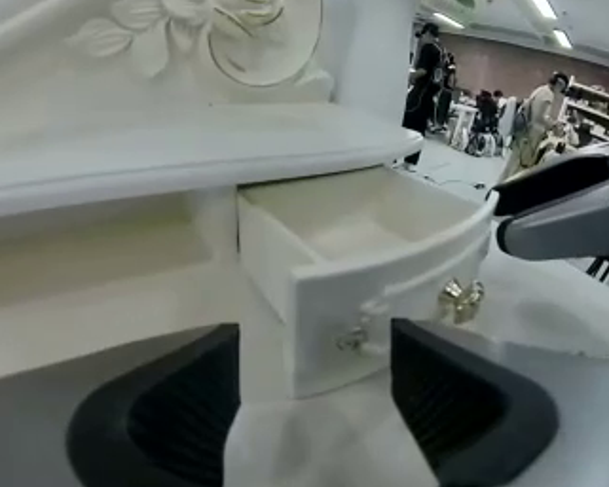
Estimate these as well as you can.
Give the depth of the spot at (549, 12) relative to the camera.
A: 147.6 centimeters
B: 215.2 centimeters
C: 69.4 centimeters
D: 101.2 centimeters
B
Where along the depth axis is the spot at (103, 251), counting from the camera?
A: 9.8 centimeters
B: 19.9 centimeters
B
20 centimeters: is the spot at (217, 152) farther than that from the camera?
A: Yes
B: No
B
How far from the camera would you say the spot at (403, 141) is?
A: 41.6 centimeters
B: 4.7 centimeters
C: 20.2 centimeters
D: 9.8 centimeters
C
